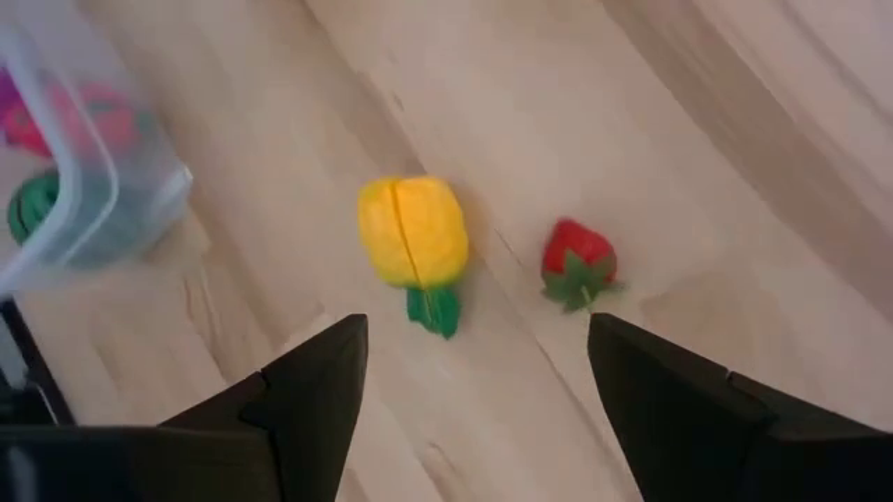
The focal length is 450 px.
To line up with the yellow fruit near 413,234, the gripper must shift left.
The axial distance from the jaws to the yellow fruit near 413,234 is 88 mm.
